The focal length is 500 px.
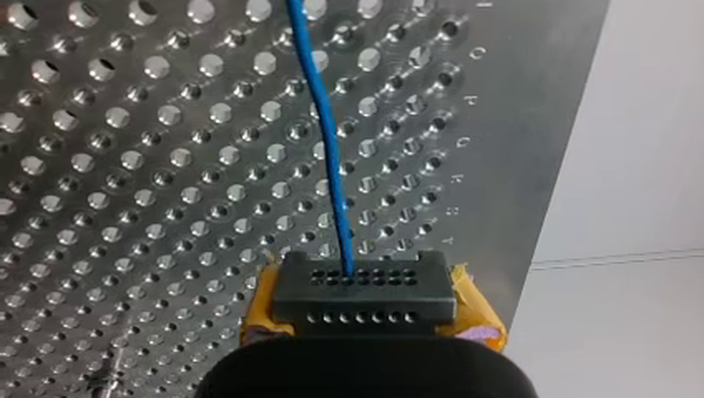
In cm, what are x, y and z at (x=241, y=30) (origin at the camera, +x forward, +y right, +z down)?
(18.3, -4.1, -6.7)

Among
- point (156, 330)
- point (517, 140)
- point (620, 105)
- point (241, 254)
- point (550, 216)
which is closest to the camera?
point (517, 140)

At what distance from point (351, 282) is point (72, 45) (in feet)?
0.469

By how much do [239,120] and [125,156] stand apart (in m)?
0.052

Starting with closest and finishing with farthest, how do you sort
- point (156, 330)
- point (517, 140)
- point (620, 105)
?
point (517, 140), point (156, 330), point (620, 105)

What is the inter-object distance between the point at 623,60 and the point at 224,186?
94.4 cm

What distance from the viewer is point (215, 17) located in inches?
7.06

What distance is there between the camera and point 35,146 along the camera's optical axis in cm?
20.4

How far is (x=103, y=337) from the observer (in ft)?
0.920

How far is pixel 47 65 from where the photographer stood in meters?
0.184

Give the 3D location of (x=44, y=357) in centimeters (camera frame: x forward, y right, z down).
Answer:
(28.6, -17.7, 8.2)

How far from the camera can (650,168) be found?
1.103 metres

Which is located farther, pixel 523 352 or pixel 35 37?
pixel 523 352

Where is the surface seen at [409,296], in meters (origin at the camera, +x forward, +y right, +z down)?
(0.109, 0.012, 0.018)

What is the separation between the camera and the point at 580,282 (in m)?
1.200

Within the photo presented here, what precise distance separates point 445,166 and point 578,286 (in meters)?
1.097

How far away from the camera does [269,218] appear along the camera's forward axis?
239mm

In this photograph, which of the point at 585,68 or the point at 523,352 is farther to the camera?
the point at 523,352

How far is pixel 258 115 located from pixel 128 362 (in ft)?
0.609

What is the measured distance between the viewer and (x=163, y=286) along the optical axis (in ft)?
0.853

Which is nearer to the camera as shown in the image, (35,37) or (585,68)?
(35,37)

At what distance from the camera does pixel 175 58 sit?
0.187m

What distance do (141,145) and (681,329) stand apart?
1.221m
